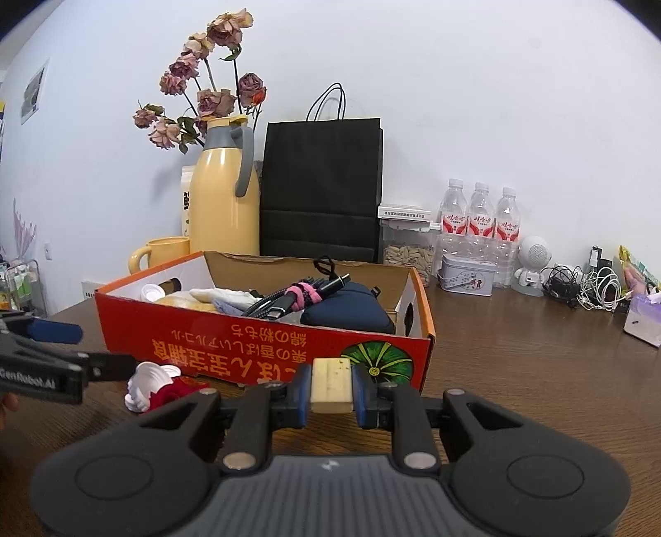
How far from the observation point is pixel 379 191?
59.3cm

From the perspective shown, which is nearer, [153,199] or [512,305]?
[512,305]

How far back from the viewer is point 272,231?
64.9 cm

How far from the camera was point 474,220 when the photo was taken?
0.601 metres

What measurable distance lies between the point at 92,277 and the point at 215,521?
139.7 cm

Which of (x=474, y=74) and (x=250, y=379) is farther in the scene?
(x=474, y=74)

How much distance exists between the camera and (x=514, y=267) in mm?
621

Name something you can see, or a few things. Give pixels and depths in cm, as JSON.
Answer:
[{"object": "dark pouch", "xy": [351, 308], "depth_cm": 24.3}, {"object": "pale yellow block", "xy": [331, 386], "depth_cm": 11.3}]

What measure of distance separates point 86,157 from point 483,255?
4.703 feet

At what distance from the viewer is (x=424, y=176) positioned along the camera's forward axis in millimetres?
642

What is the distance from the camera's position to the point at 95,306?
1.328 ft

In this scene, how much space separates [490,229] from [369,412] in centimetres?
63.2

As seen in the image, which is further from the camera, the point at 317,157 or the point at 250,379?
the point at 317,157

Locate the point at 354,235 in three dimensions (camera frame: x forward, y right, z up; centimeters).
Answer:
(60.5, 4.6, 12.5)

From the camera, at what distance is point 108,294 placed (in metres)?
0.271

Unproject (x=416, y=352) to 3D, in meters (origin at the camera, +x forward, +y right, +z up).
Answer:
(0.204, 0.058, -0.037)

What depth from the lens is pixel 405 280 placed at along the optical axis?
0.418 m

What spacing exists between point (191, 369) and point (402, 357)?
7.18 inches
